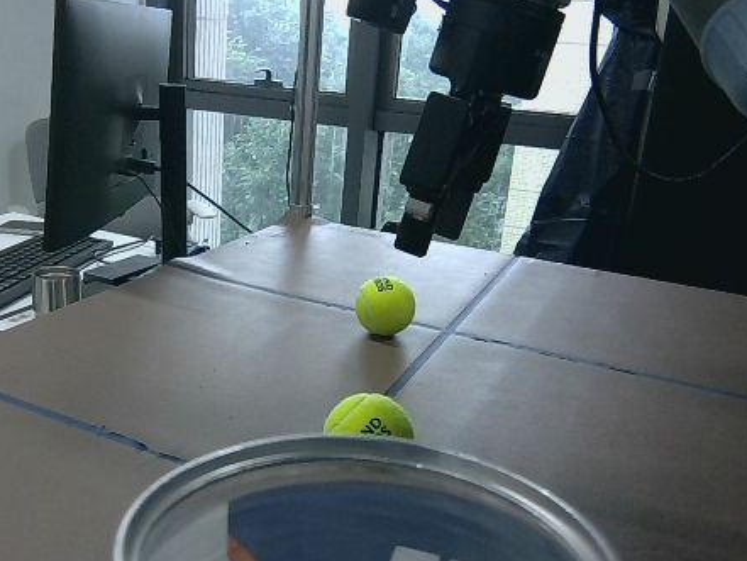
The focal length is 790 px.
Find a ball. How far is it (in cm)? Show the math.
Location: (371, 414)
Opposite edges: (330, 412), (409, 417)
Apparent span = sqrt((409 - 330)^2 + (417 - 412)^2) = 79 px
True span: about 5.9 cm
Distance from the camera = focal length * true span / apparent span = 790 * 5.9 / 79 = 59.0 cm
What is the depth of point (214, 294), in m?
0.99
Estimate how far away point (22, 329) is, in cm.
83.9
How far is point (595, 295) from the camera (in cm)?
109.0
